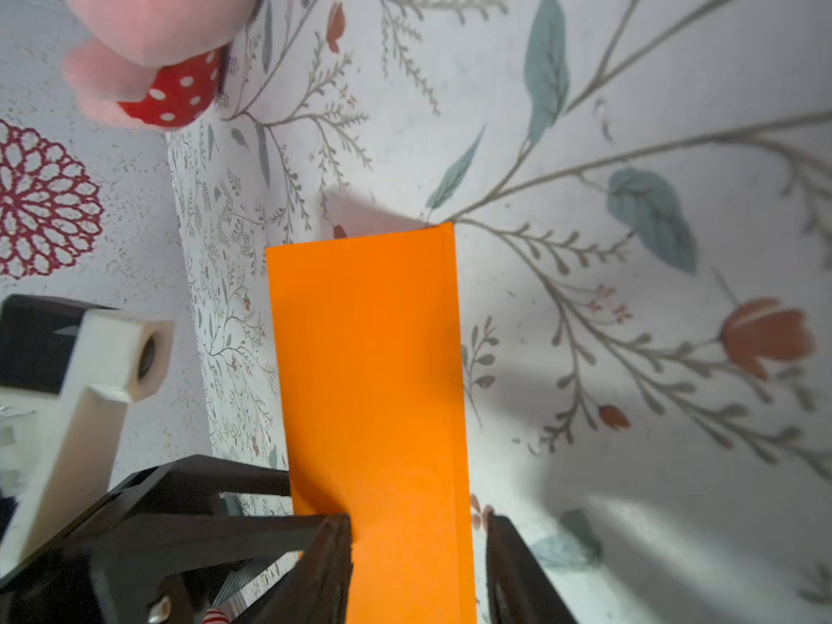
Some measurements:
- If the photo were rotated 360 degrees, which side would the pink plush toy end up on, left or right?
- Left
- Someone sees this photo directly on a screen. Which half, right or left, should they look at to find the pink plush toy?
- Left
